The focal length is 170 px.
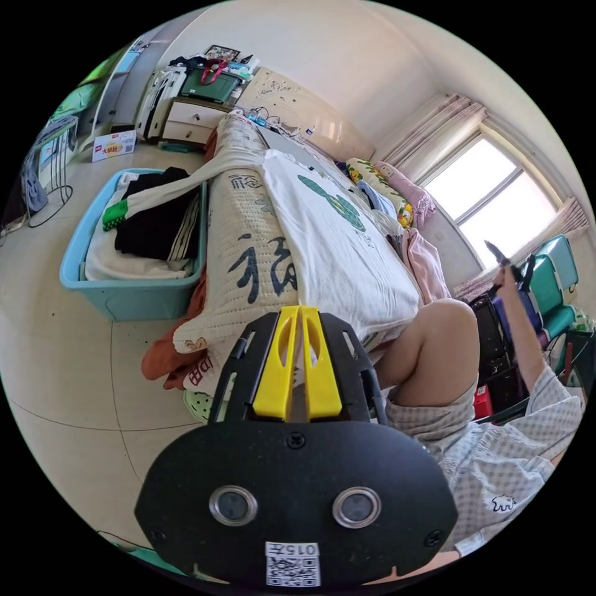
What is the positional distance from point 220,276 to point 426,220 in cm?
203.6

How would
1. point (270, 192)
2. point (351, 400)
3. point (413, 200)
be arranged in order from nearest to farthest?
1. point (351, 400)
2. point (270, 192)
3. point (413, 200)

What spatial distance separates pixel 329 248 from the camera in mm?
265

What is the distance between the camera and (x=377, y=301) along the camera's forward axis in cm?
28.3

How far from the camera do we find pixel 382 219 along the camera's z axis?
2.272 feet

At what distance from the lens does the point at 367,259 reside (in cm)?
34.2

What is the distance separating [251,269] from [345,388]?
0.517 ft

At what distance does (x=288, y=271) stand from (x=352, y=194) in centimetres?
69.0

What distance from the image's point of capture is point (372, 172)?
1345 millimetres

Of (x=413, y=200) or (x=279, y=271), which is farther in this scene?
(x=413, y=200)

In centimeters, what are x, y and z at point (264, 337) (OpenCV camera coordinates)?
(-2.0, 1.8, 9.2)

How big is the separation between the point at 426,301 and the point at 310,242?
518 millimetres

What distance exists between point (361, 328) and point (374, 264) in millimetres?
170

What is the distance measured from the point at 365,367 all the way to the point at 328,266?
0.601 ft

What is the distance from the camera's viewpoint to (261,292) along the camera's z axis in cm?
17.7

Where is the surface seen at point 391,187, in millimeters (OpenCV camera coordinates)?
(885, -1125, 1335)

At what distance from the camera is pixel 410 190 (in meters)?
1.200

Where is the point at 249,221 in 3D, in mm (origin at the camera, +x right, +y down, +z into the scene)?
(-70, -114, 220)

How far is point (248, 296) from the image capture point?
0.173m

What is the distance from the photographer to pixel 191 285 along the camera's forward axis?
324 mm

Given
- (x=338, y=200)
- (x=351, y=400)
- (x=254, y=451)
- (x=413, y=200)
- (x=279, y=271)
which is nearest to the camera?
(x=254, y=451)

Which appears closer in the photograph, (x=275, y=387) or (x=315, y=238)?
(x=275, y=387)

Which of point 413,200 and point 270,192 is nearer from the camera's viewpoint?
point 270,192
